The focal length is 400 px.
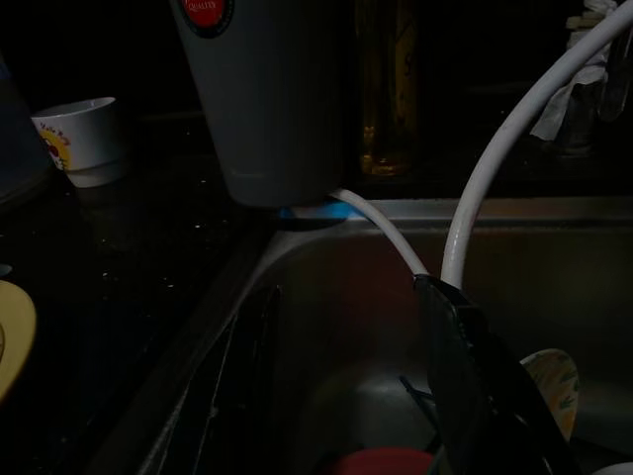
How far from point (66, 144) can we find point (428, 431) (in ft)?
1.507

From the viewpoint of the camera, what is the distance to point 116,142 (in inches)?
17.14

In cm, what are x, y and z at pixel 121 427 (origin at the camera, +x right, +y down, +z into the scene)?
(-8.8, 9.3, 18.0)

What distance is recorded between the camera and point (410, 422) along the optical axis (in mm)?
372

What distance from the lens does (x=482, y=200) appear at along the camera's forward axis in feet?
0.645

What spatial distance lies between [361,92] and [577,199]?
7.48 inches

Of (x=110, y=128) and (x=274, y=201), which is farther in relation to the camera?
(x=110, y=128)

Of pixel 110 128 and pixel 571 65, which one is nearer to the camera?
pixel 571 65

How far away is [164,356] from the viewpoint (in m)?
0.215

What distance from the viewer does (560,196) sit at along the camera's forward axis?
311 millimetres

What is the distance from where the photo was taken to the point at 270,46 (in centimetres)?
26.3

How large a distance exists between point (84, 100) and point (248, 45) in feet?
1.058

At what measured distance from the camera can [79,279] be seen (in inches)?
10.71

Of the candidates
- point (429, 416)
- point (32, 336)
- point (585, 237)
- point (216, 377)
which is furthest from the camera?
point (429, 416)

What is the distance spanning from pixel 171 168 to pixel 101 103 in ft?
0.353

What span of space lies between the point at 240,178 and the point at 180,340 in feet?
0.474

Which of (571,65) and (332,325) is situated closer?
(571,65)

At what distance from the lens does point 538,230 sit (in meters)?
0.308

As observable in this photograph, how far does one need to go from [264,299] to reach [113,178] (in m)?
0.414

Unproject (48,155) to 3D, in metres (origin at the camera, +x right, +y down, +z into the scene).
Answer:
(-0.307, -0.080, 0.463)

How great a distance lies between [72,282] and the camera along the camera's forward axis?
27.0 cm

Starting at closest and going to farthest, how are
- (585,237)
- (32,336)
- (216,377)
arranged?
(216,377) → (32,336) → (585,237)

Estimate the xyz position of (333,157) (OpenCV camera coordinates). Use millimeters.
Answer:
(17, -55, 326)
